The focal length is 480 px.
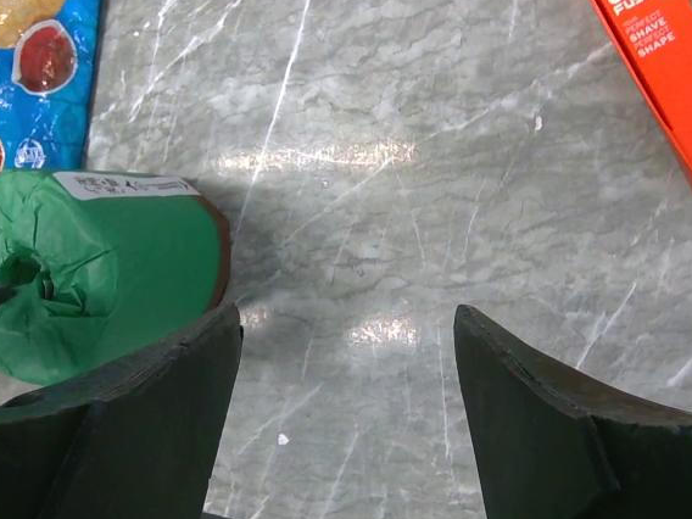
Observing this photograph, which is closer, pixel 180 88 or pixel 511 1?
pixel 511 1

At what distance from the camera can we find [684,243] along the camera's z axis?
0.237 meters

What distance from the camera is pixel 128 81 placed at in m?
0.349

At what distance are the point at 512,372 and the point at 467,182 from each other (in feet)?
0.649

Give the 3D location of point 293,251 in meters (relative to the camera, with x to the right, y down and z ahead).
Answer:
(-0.035, -0.005, 0.318)

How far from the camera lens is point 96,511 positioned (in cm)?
7.3

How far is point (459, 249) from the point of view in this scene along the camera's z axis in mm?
279

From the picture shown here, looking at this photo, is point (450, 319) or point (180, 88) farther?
point (180, 88)

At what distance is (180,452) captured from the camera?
102 millimetres

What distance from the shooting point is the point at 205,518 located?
38.2 cm

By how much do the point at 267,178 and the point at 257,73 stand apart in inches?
2.66

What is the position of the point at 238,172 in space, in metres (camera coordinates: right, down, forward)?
(-0.073, -0.059, 0.326)

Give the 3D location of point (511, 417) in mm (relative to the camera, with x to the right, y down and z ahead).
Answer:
(31, 30, 89)

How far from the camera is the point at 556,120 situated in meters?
0.251

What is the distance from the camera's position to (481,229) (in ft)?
0.895

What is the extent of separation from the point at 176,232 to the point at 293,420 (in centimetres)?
15.3

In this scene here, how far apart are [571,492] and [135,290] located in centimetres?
22.7

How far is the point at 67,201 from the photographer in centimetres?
23.3

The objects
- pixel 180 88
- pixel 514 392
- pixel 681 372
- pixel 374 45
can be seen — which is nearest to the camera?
pixel 514 392

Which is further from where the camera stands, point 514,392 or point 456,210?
point 456,210

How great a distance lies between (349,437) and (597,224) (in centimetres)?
20.4

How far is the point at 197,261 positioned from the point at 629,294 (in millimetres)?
246

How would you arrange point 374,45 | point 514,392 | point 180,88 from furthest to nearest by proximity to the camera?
point 180,88, point 374,45, point 514,392
